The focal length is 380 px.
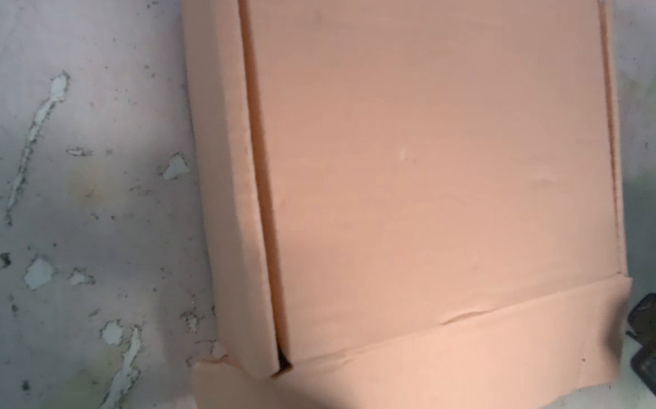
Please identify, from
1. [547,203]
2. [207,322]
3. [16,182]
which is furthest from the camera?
[547,203]

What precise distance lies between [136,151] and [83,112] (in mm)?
17

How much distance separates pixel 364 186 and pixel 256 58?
0.130 feet

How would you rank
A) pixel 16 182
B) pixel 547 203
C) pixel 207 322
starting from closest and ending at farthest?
pixel 16 182, pixel 207 322, pixel 547 203

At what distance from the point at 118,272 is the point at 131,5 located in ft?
0.250

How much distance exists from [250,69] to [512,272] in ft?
0.328

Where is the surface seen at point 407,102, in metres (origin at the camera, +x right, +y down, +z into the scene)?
(0.021, -0.025, 0.115)

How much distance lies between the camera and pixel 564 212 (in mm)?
148

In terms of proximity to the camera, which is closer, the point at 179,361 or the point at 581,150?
the point at 179,361

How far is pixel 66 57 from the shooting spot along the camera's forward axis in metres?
0.105

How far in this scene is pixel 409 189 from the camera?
4.38 inches

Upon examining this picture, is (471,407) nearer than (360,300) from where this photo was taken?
No

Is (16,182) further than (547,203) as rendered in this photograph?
No

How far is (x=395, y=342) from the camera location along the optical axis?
0.336 ft

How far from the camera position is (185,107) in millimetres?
121

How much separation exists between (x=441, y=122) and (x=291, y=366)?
78 millimetres

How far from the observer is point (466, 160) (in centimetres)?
12.4

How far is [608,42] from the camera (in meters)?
0.169

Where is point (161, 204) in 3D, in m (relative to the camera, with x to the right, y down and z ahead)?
(-0.053, 0.000, 0.114)

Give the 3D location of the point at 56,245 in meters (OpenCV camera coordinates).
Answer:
(-0.078, 0.011, 0.097)

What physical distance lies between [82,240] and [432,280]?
102 millimetres

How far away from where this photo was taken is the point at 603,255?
15.8 centimetres

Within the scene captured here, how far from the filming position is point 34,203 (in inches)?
3.78
